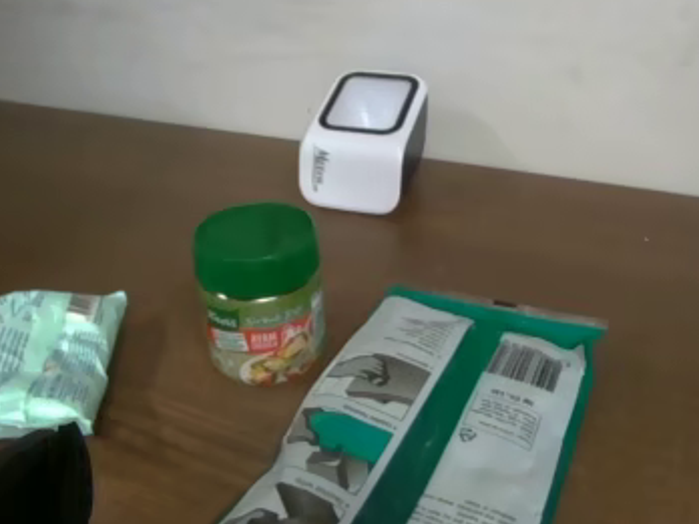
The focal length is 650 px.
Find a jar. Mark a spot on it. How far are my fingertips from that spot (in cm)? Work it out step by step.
Where the fingertips would meet: pixel (392, 472), depth ≈ 9.5 cm
Jar: pixel (254, 241), depth ≈ 33.9 cm
Ahead = object depth − fingertip depth = 33.9 − 9.5 = 24.4 cm
Right of the fingertips ≈ -7.2 cm
Down from the fingertips ≈ -3.0 cm
Total distance = √(ahead² + right² + down²) = √(24.4² + (-7.2)² + (-3.0)²) = 25.6 cm
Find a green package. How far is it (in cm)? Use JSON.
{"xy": [396, 506], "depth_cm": 27.6}
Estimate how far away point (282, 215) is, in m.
0.360
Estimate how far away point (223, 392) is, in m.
0.363
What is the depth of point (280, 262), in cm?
32.8
